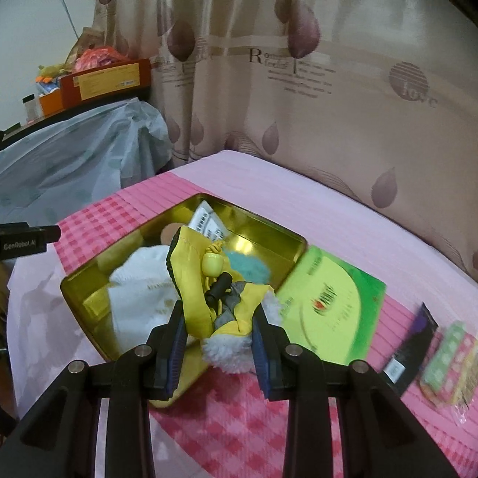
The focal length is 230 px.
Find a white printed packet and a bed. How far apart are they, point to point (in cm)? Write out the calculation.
White printed packet: at (206, 222), depth ≈ 29.7 cm
Bed: at (348, 221), depth ≈ 37.1 cm
Offset in the image plane ≈ 25.6 cm
Depth offset = 37.1 - 29.7 = 7.4 cm
Distance = sqrt(offset in the image plane^2 + depth offset^2) = sqrt(25.6^2 + 7.4^2) = 26.6 cm
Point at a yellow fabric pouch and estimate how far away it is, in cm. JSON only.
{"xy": [193, 283], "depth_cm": 11.6}
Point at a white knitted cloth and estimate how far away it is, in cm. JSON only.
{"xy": [142, 283], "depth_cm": 19.1}
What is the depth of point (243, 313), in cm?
11.4
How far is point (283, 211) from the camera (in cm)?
38.8
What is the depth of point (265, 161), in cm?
54.4
